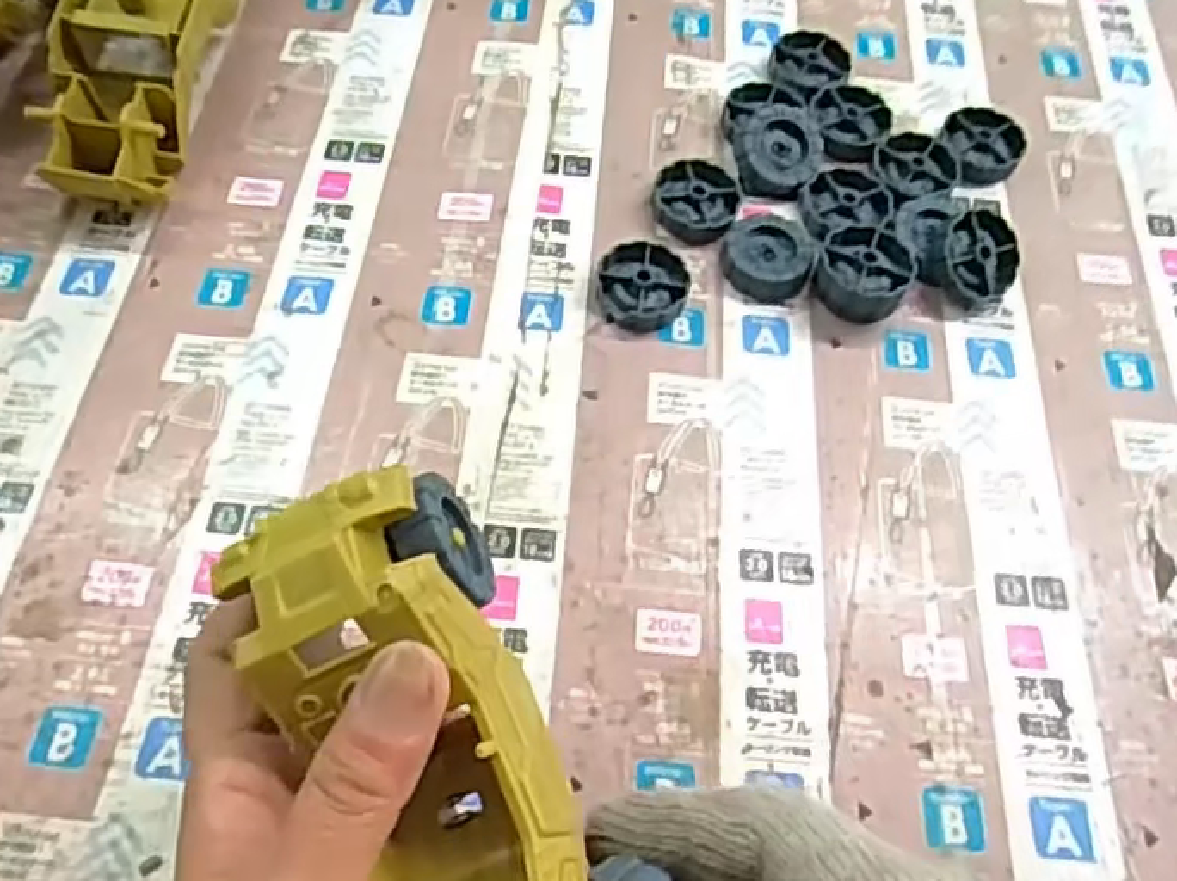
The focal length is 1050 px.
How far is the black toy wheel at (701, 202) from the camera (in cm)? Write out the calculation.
Opposite edges: (650, 201), (740, 201)
Actual span ~ 4.0 cm
Span in the image = 740 - 650 = 90 px
Distance = focal length * actual span / span in the image = 1050 * 4.0 / 90 = 46.7 cm
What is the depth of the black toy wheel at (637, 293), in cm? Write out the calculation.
Opposite edges: (595, 287), (690, 287)
Actual span ~ 4.0 cm
Span in the image = 690 - 595 = 95 px
Distance = focal length * actual span / span in the image = 1050 * 4.0 / 95 = 44.2 cm
